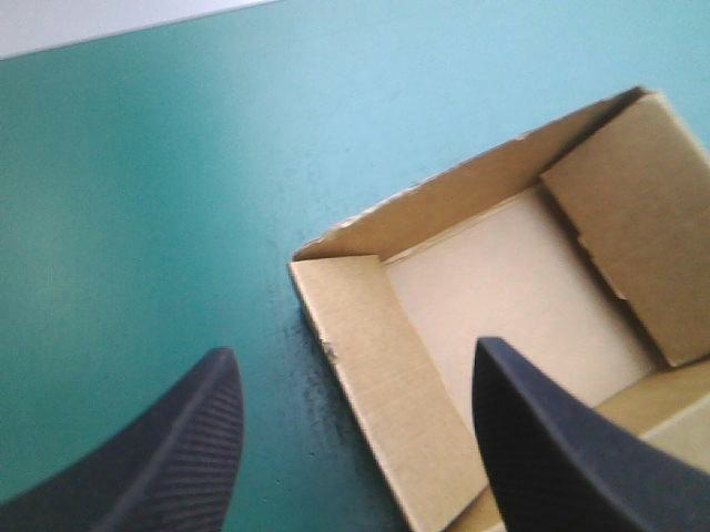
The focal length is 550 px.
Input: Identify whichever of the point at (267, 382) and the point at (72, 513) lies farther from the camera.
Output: The point at (267, 382).
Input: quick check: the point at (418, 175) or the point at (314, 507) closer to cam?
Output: The point at (314, 507).
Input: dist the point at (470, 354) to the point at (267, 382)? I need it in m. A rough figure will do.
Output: 0.16 m.
